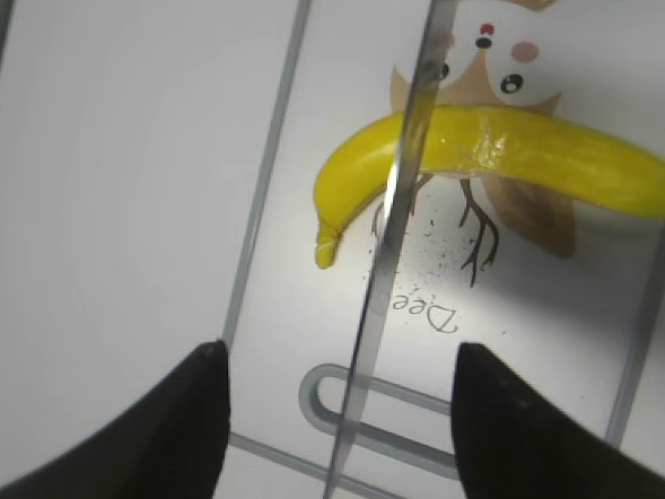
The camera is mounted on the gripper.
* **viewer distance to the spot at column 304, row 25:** 32.1 cm
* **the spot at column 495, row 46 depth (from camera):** 29.1 cm
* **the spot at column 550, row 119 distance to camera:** 26.4 cm
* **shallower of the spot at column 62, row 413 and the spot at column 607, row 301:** the spot at column 607, row 301
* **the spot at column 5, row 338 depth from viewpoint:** 40.2 cm
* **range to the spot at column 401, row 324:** 31.3 cm
